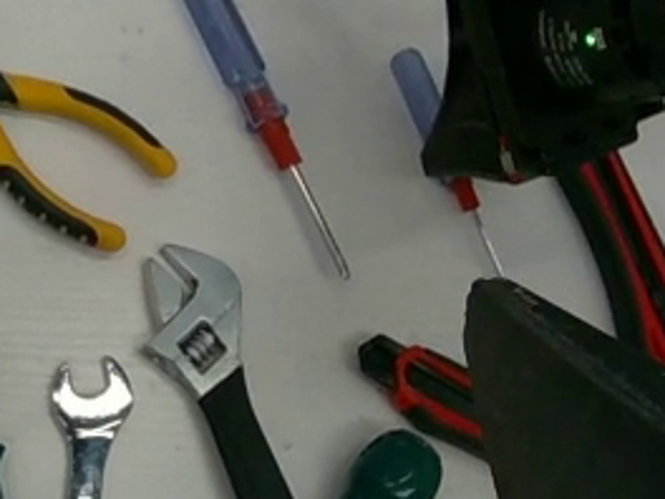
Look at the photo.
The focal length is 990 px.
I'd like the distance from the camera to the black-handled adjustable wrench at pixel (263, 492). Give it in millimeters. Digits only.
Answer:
384
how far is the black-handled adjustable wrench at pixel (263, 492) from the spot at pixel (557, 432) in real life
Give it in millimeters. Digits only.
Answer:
282
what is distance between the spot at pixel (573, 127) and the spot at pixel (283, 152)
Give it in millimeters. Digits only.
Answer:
126
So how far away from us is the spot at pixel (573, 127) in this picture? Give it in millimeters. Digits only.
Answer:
373
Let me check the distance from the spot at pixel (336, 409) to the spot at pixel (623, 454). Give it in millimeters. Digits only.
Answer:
329
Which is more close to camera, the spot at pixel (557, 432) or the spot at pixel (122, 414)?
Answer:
spot at pixel (557, 432)
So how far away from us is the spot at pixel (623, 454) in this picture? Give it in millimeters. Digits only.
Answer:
100
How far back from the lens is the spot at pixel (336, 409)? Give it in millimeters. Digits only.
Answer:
424
